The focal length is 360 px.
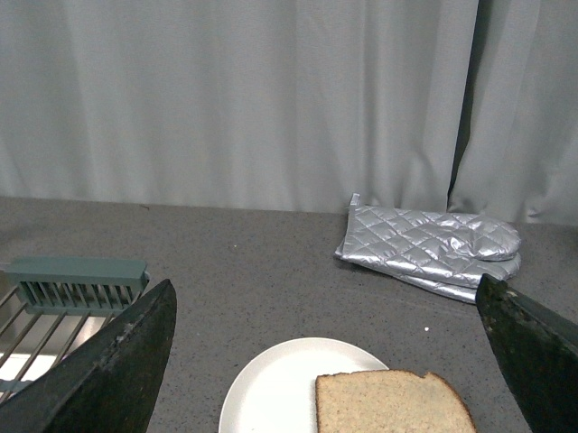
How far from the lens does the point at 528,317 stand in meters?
0.079

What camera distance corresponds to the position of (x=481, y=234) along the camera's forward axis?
0.544m

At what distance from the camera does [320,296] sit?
484 millimetres

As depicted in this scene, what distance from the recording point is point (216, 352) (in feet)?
1.338

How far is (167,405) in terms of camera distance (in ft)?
1.164

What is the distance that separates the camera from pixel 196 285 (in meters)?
0.493

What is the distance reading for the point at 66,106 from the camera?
1.917 ft

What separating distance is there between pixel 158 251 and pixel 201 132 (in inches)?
8.08

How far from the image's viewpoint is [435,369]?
39.8cm

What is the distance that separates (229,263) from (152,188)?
23.9 centimetres

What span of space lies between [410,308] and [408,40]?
37.3 centimetres

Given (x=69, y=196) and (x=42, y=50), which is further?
(x=69, y=196)

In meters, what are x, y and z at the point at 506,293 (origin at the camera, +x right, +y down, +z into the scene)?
(0.053, 0.018, 0.087)

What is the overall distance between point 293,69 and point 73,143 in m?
0.401

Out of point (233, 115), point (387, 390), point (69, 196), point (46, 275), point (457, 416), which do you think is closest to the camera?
point (457, 416)

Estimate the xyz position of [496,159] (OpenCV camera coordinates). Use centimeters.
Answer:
(33.3, -10.1, 57.4)

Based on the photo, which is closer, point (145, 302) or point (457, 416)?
point (145, 302)

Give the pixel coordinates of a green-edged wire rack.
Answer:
(63, 298)
